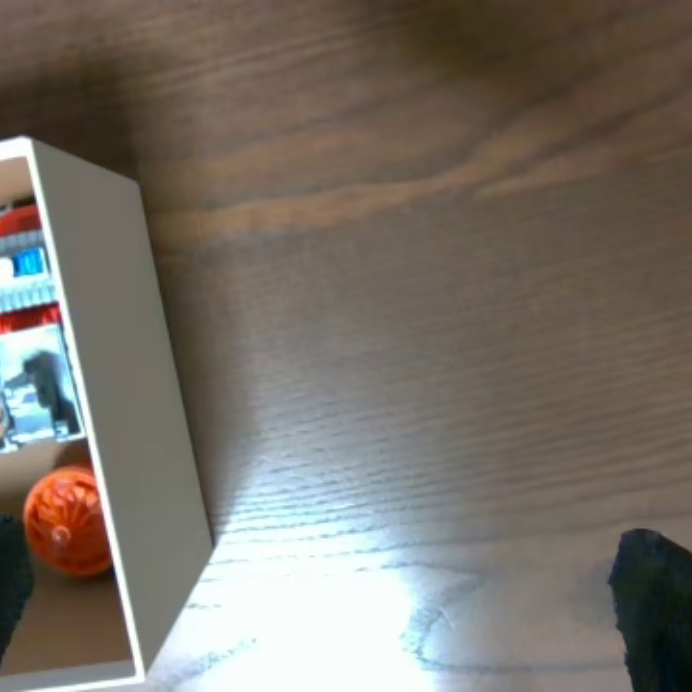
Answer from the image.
If the wrist turned the camera toward the round orange lattice toy, would it be turning left or right?
left
Would pushing the round orange lattice toy toward the gripper mean moving it rightward in the camera's view?
yes
